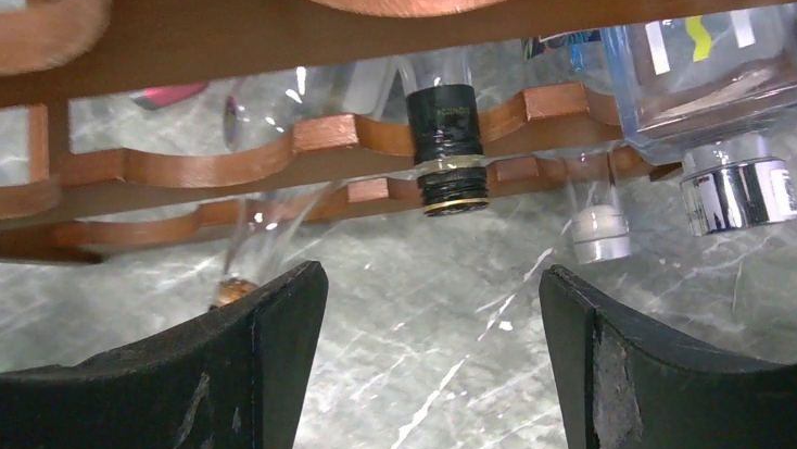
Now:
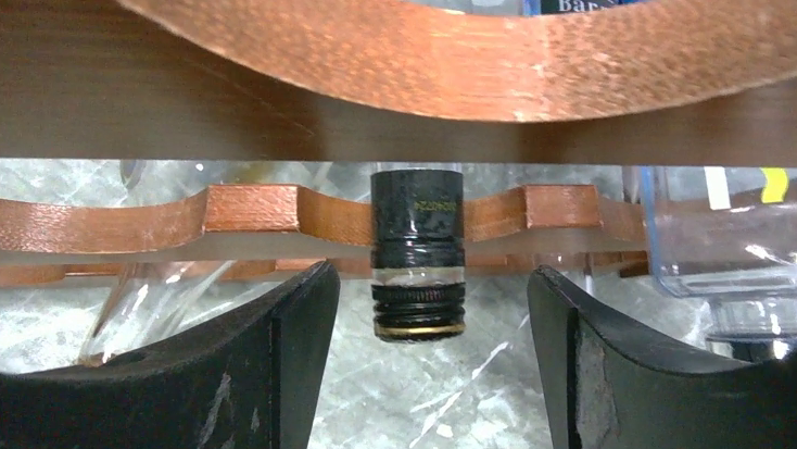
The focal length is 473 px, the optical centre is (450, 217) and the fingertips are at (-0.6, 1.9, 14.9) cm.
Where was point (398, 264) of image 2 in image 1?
[432, 157]
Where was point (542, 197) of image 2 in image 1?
[538, 95]
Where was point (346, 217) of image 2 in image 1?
[392, 135]
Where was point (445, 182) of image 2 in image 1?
[459, 93]
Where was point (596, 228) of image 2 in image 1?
[585, 114]
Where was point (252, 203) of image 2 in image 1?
[323, 130]
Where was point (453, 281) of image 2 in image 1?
[475, 165]
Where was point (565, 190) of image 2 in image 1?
[556, 88]
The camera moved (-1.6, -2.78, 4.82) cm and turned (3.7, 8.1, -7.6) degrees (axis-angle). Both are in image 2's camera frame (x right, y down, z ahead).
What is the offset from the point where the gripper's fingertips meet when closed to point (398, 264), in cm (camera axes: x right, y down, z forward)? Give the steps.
In image 1: (432, 157)
Lens distortion: small
With the camera's turn undone = (432, 157) rotated by (-3.7, -8.1, 7.6) degrees = (371, 181)
Disparity in y = 181 − 264 = -83 px
Pixels from centre = 181 − 217 = -36 px
Depth = (focal length × move down − pixels from centre × move ahead) ÷ disparity = (473 × (-2.78) − (-36) × 4.82) ÷ (-83) = (-1314.94 − (-173.52)) ÷ (-83) = -1141.42 ÷ (-83) = 13.8 cm
Right of the camera = (x − centre x) × depth ÷ focal length = (398 − 450) × 13.8 ÷ 473 = -1.5 cm
Down from the camera = (y − centre y) × depth ÷ focal length = (264 − 217) × 13.8 ÷ 473 = 1.4 cm
From the fingertips = (right, down, depth) − fingertips = (-1.5, 1.4, 13.8) − (-0.6, 1.9, 14.9) = (-0.9, -0.5, -1.1) cm
Between the fingers? maybe
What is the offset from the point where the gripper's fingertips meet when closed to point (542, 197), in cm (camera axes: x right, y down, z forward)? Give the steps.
In image 1: (538, 95)
Lens distortion: small
With the camera's turn undone = (538, 95) rotated by (-3.7, -8.1, 7.6) degrees = (482, 137)
Disparity in x = 482 − 542 = -60 px
Pixels from centre = 482 − 450 = 32 px
Depth = (focal length × move right − pixels from centre × move ahead) ÷ disparity = (473 × (-1.6) − 32 × 4.82) ÷ (-60) = (-756.8 − 154.24) ÷ (-60) = -911.04 ÷ (-60) = 15.2 cm
Right of the camera = (x − centre x) × depth ÷ focal length = (542 − 450) × 15.2 ÷ 473 = 3.0 cm
Down from the camera = (y − centre y) × depth ÷ focal length = (197 − 217) × 15.2 ÷ 473 = -0.6 cm
From the fingertips = (right, down, depth) − fingertips = (3.0, -0.6, 15.2) − (-0.6, 1.9, 14.9) = (3.6, -2.5, 0.3) cm
Between the fingers? no
